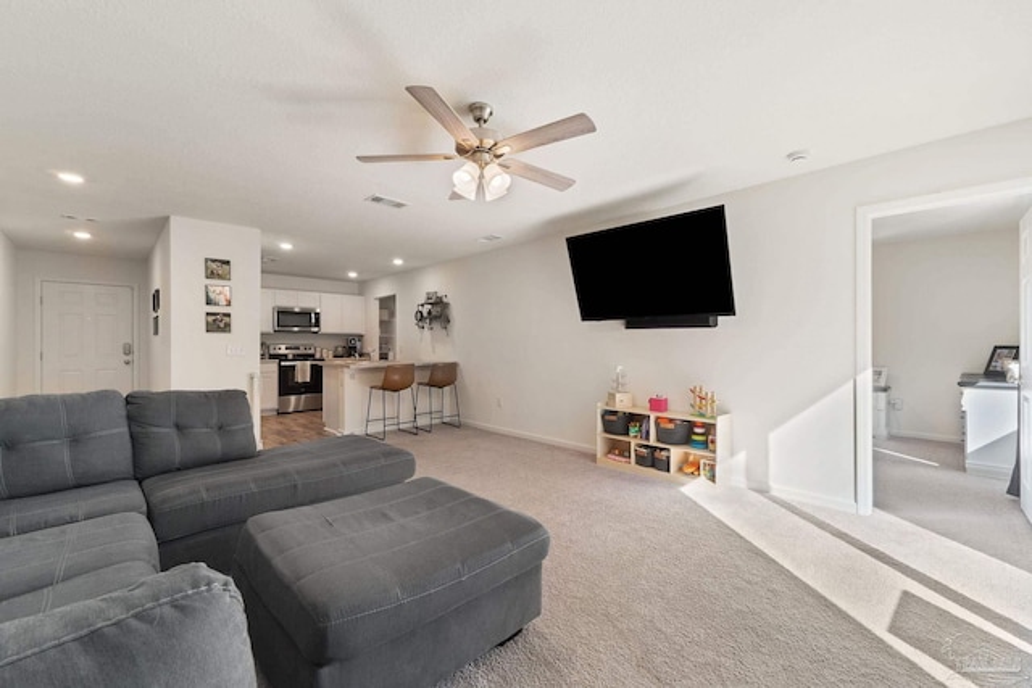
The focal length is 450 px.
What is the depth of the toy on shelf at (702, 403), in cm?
375.4
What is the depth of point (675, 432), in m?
3.793
